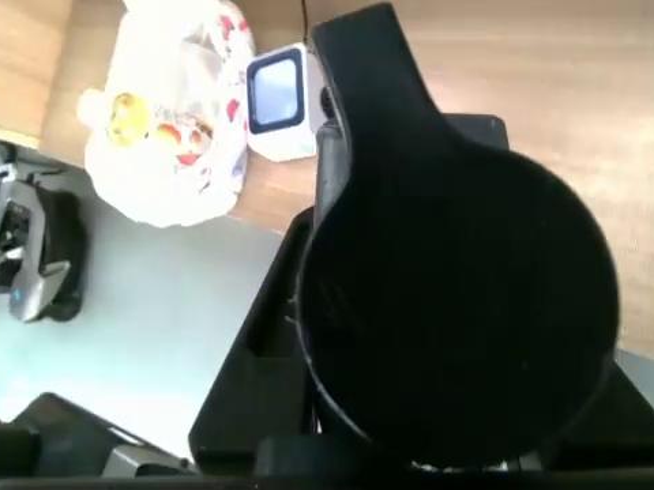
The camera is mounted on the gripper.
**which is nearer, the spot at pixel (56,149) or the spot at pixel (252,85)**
The spot at pixel (252,85).

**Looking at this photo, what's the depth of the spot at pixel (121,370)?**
1868 mm.

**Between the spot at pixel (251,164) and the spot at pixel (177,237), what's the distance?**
1282 mm.

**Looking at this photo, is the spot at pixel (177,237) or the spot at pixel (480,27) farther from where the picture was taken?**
The spot at pixel (177,237).

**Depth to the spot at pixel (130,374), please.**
1833 mm.

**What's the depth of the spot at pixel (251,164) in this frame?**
594 mm.

